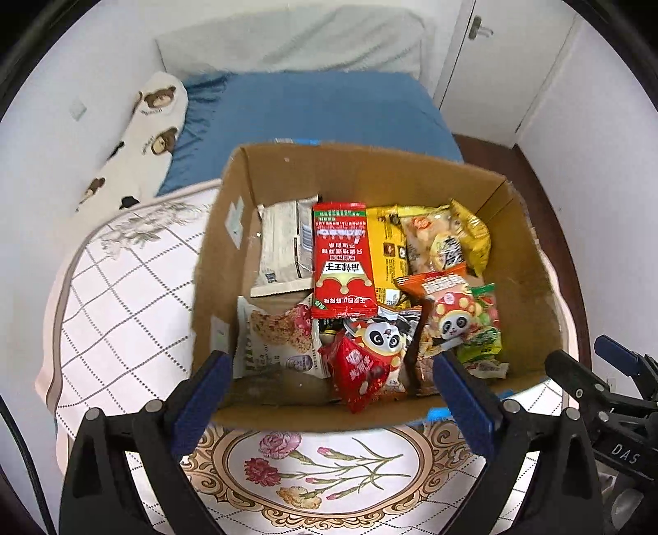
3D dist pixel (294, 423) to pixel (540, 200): 2112 mm.
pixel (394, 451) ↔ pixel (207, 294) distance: 252 mm.
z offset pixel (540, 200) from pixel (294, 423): 1203 mm.
